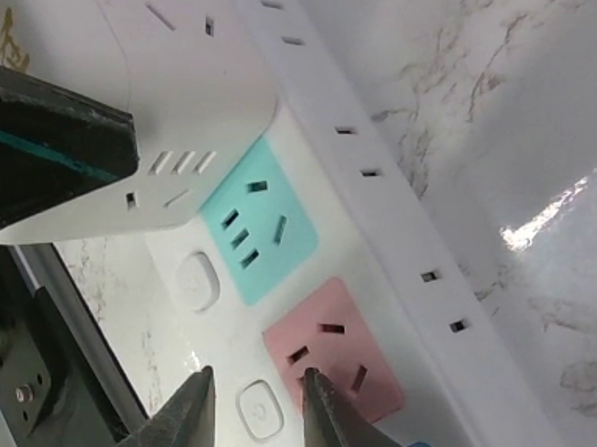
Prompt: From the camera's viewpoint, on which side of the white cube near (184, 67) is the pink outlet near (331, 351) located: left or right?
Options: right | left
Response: right

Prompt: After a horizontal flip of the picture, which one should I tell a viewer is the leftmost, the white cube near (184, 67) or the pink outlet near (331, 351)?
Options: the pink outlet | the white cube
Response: the pink outlet

